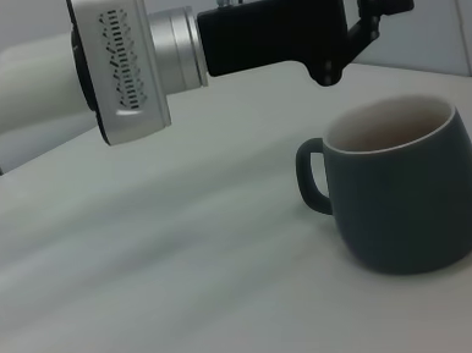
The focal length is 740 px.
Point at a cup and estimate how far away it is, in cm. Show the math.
Pixel: (409, 200)
Opposite edges: (365, 106), (421, 273)
Size in the image = √((421 - 365)² + (273 - 106)²) = 176 px
True size ≈ 11.2 cm
Depth = focal length · true size / size in the image = 740 · 11.2 / 176 = 47.1 cm
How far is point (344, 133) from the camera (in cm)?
47.8
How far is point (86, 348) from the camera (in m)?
0.504
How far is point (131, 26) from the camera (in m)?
0.438
